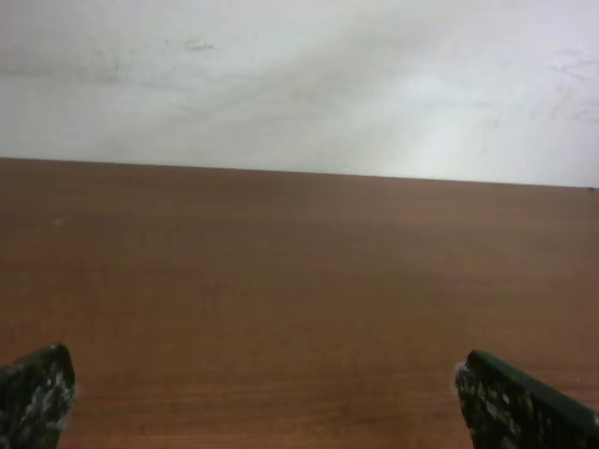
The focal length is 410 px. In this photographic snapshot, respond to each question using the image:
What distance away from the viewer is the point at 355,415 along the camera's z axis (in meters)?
0.280

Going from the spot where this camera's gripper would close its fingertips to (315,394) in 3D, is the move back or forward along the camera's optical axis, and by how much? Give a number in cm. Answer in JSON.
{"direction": "forward", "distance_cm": 19.5}

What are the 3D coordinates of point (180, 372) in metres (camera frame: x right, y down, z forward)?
(-0.087, 0.108, 0.291)

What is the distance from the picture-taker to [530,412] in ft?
0.248

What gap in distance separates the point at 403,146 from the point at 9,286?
0.545 metres

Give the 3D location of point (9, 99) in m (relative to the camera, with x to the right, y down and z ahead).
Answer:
(-0.400, -0.173, 0.530)

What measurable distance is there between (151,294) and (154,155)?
1.000 feet

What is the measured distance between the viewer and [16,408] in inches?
2.74

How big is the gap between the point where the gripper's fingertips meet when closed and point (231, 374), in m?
0.219

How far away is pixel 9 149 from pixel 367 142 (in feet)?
1.746

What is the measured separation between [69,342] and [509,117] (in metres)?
0.657

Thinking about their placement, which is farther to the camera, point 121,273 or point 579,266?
point 579,266

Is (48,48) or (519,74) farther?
(519,74)

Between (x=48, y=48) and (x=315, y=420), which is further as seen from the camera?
(x=48, y=48)

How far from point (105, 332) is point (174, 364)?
0.217 ft

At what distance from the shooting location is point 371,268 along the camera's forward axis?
43.7 cm

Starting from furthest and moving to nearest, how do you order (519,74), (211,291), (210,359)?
(519,74)
(211,291)
(210,359)

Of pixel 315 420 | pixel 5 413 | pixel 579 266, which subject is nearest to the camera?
pixel 5 413

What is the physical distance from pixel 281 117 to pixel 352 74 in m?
0.117

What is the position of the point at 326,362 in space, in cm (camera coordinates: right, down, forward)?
(2.1, 10.8, 31.8)

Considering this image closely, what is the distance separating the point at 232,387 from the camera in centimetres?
28.6

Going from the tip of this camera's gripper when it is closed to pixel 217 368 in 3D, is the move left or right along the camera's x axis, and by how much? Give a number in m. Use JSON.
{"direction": "left", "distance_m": 0.054}

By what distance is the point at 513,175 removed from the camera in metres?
0.695

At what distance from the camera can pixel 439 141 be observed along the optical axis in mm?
646

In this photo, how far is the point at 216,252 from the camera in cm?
42.7

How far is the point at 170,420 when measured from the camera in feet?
0.843

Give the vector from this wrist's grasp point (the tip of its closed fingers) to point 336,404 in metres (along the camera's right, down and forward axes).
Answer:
(0.032, 0.093, 0.191)
